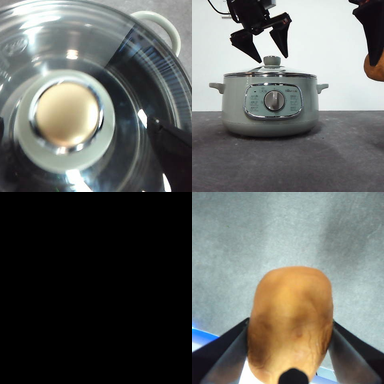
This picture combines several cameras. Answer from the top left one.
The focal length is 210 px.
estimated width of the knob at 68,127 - 3.9 cm.
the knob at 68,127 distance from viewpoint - 12.5 cm.
